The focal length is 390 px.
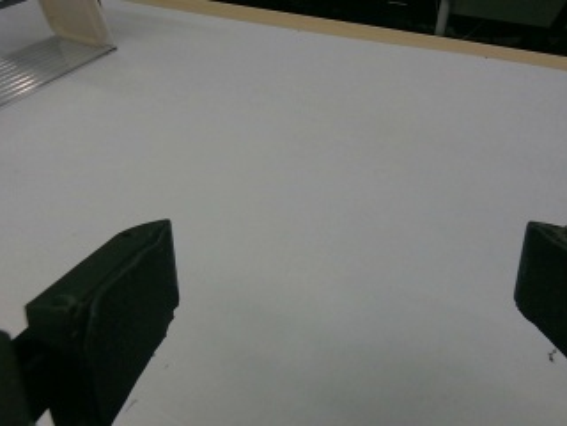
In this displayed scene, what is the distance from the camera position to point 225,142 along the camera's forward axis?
28.8 cm

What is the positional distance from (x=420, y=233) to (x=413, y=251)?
0.014 meters

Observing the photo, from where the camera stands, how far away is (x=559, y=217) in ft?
0.700

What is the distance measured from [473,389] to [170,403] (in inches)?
4.97

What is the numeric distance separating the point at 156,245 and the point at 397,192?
0.184m

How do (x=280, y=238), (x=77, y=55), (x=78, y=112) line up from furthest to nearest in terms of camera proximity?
(x=77, y=55)
(x=78, y=112)
(x=280, y=238)

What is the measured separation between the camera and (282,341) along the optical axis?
0.580 ft

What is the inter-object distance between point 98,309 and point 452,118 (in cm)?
29.1

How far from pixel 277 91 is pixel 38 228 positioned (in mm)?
206

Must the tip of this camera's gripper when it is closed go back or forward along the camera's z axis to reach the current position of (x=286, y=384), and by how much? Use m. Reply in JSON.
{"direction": "forward", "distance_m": 0.052}

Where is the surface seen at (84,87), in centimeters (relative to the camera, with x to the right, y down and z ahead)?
(-18.1, -11.4, 36.3)

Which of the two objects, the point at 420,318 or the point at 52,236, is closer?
the point at 420,318

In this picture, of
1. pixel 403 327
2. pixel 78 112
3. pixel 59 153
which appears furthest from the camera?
pixel 78 112

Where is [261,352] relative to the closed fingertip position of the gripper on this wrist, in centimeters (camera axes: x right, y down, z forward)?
(-2.7, 5.4, 6.3)

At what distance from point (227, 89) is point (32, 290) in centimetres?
21.7

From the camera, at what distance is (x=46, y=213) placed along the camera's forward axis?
0.815ft

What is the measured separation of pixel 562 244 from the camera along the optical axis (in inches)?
3.01

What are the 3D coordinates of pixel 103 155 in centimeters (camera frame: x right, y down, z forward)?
(-13.0, -4.2, 28.8)

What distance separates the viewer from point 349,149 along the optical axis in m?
0.270

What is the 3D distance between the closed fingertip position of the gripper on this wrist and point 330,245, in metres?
0.103

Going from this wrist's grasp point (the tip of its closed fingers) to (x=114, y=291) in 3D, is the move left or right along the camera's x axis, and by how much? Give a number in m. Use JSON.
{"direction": "left", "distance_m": 0.046}

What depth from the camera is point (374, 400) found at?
15.5cm

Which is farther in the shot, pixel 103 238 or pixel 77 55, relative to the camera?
pixel 77 55

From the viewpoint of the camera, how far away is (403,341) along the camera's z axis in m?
0.171

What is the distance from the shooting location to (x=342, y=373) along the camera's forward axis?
164mm

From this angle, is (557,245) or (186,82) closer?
(557,245)

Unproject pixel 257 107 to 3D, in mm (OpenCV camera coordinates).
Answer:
(-20, -87, 319)
